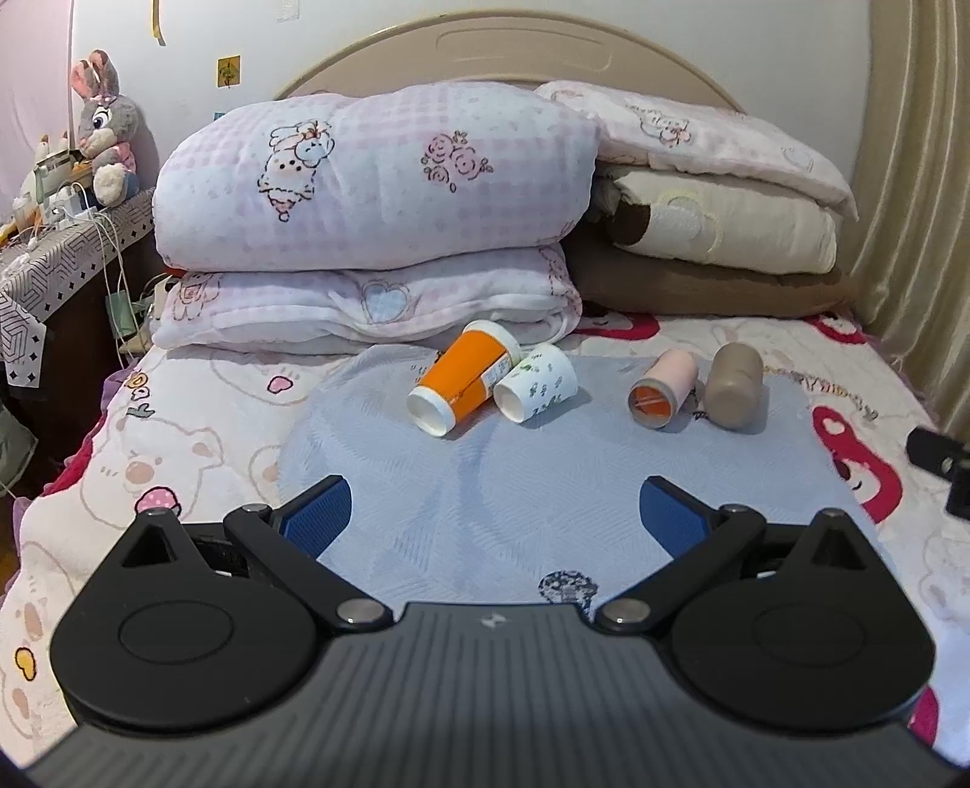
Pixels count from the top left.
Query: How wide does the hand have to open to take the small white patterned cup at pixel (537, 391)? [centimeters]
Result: 6.3 centimeters
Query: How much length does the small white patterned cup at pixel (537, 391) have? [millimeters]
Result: 99 millimeters
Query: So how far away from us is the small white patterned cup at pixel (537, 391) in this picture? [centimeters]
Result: 50.2 centimeters
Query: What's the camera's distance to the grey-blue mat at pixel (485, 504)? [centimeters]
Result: 42.7 centimeters
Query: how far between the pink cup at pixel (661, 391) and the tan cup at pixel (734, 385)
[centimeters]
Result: 9.7 centimeters
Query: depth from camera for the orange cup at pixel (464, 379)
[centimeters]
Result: 49.5 centimeters
